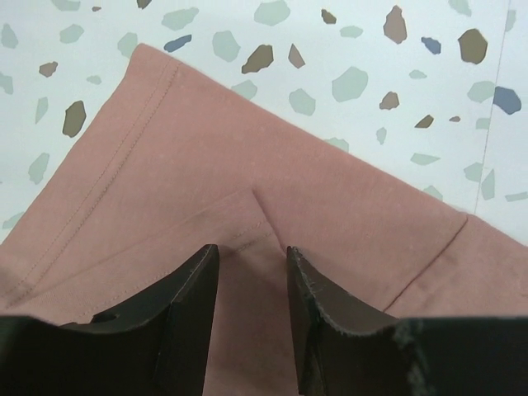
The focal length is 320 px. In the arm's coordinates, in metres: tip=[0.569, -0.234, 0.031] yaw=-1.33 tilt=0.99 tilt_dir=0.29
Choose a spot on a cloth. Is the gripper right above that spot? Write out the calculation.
Cloth: pixel (180, 167)
Spot straight below the gripper: (254, 253)
Error right in the picture ≈ -0.039 m
Error up in the picture ≈ 0.044 m
Picture right, in the arm's axes = (cos(yaw), sin(yaw)) = (cos(-1.33), sin(-1.33)) = (0.238, -0.971)
Picture up, in the arm's axes = (-sin(yaw), cos(yaw)) = (0.971, 0.238)
Move = error right × picture right + error up × picture up = -0.039 × (0.238, -0.971) + 0.044 × (0.971, 0.238) = (0.033, 0.048) m
New position = tip + move = (0.569, -0.234) + (0.033, 0.048) = (0.602, -0.186) m
Distance to move = √(0.033² + 0.048²) = 0.058 m
Lined up (within 0.02 m)? 0.058 ≥ 0.02, so no
